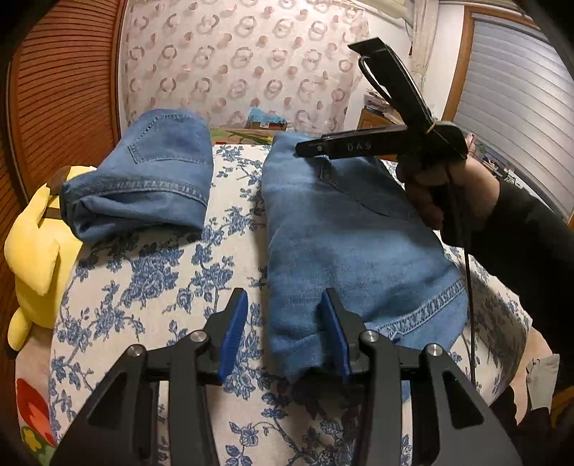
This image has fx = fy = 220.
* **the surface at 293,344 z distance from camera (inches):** 4
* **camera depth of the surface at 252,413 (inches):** 4
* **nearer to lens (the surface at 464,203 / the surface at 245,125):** surface at 464,203
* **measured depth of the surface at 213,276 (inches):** 7
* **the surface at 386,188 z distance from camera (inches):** 8
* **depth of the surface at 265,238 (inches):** 8
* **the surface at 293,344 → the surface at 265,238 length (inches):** 5
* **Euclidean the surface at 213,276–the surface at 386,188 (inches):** 7
